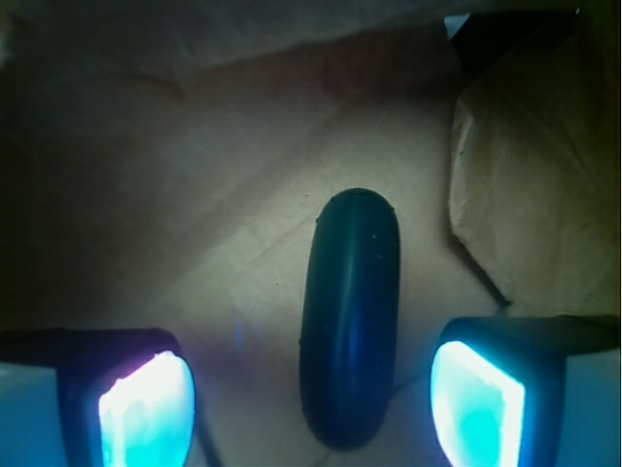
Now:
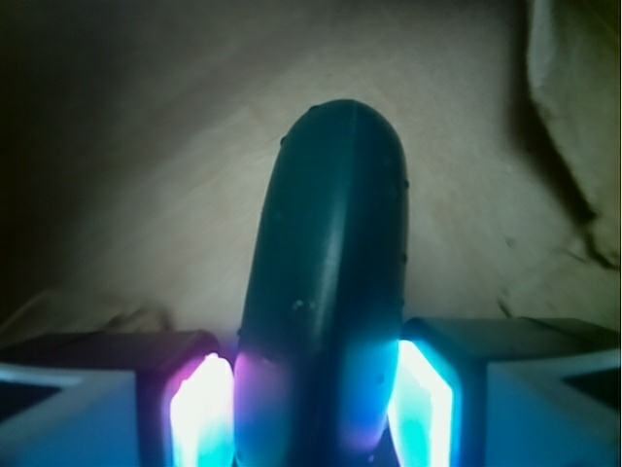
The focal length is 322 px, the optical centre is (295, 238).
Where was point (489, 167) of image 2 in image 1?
[432, 261]
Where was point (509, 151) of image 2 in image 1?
[447, 247]
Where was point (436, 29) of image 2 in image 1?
[387, 151]
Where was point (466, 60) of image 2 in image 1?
[412, 176]
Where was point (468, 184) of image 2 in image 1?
[417, 276]
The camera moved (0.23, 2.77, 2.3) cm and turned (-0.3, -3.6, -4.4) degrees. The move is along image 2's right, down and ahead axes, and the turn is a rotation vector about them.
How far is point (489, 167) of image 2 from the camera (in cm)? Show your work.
In image 1: (432, 261)
Lens distortion: too large to triangulate
Depth ≈ 7.6 cm
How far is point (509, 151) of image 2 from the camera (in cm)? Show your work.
In image 1: (447, 247)
Lens distortion: too large to triangulate
Depth ≈ 7.5 cm
